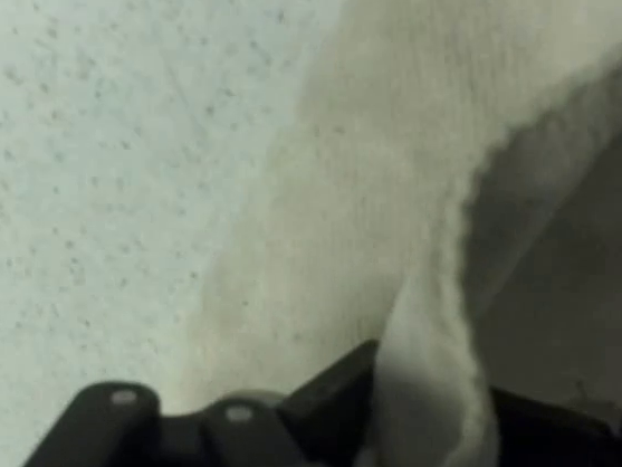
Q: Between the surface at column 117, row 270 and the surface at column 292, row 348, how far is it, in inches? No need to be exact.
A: I'd say 3 in.
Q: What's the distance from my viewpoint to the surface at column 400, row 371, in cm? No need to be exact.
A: I'd say 14 cm.
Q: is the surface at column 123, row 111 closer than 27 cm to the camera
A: yes
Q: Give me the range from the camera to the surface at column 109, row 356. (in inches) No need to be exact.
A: 10 in or so.
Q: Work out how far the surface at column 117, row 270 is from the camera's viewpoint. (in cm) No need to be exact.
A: The depth is 23 cm.
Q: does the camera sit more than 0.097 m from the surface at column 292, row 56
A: yes
